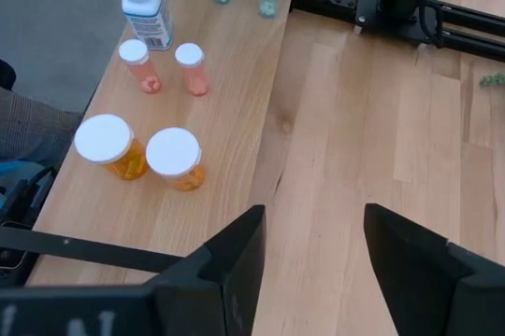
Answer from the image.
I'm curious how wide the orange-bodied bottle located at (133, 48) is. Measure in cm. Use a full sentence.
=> The width of the orange-bodied bottle located at (133, 48) is 2.5 centimetres.
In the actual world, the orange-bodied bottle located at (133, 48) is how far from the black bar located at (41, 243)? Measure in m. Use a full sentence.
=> Going straight from the orange-bodied bottle located at (133, 48) to the black bar located at (41, 243) covers 0.208 metres.
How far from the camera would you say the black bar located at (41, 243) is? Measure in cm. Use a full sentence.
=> Relative to the camera, the black bar located at (41, 243) sits at a depth of 16.5 centimetres.
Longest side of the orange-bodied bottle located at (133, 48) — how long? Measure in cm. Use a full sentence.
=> The length of the orange-bodied bottle located at (133, 48) is about 6.1 centimetres.
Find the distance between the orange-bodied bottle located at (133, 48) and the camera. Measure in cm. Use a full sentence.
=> The estimated depth of the orange-bodied bottle located at (133, 48) from the camera is 29.8 centimetres.
